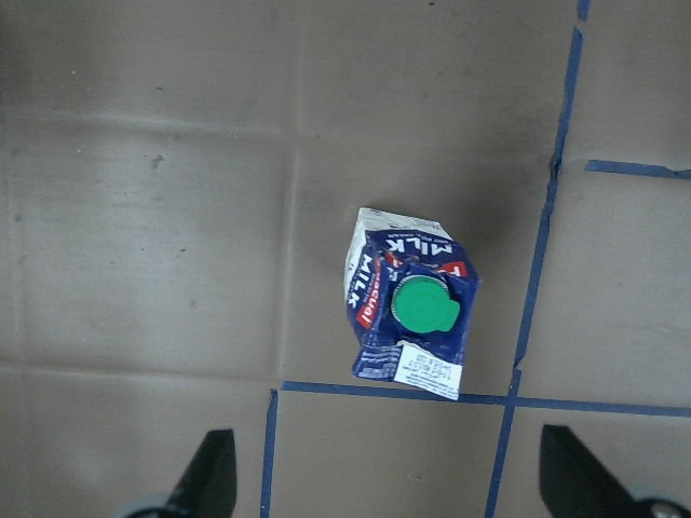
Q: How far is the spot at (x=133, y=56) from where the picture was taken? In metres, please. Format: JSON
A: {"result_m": 0.414}
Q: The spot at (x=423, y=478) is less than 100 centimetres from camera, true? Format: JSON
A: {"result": true}
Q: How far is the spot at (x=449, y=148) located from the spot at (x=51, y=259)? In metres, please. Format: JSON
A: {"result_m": 0.371}
